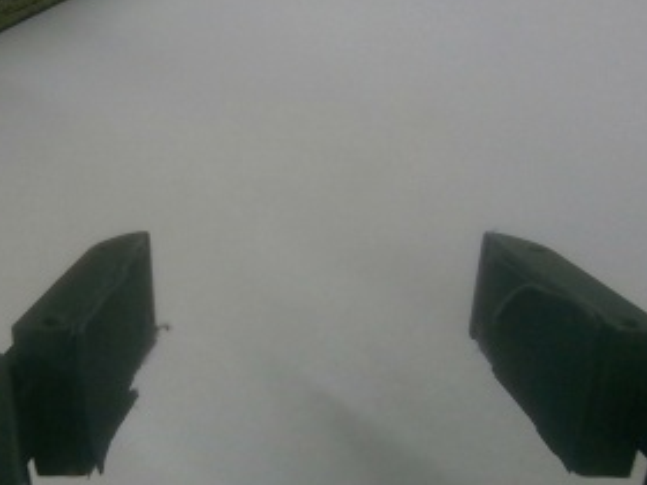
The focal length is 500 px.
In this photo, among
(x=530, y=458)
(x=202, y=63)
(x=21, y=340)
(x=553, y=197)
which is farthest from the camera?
(x=202, y=63)

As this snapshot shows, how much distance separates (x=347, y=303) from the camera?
17.6cm

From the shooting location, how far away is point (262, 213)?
0.21 m

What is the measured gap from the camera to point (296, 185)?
0.711 feet

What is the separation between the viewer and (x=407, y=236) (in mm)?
195

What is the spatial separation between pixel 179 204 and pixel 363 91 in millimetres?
114

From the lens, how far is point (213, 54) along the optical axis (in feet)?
0.97

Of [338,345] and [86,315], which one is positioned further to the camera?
[338,345]

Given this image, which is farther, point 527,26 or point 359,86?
point 527,26

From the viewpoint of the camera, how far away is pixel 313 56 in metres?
0.29

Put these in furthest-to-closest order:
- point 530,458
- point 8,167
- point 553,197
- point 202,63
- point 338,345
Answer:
point 202,63 → point 8,167 → point 553,197 → point 338,345 → point 530,458

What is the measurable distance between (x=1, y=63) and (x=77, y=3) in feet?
0.29

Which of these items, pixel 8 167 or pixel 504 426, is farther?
pixel 8 167

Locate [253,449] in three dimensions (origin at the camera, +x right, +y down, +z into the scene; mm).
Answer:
(-21, 60, 145)

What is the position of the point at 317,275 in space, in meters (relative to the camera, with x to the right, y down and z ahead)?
(-0.003, 0.012, 0.185)

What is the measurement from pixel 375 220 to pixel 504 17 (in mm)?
182

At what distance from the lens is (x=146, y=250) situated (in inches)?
3.73

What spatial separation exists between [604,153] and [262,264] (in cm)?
15.0

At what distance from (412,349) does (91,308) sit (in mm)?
115

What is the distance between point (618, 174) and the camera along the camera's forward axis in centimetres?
21.2

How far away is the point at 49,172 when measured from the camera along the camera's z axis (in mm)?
231

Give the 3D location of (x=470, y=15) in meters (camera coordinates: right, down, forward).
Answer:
(0.087, -0.137, 0.308)

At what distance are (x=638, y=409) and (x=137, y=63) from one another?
302 millimetres
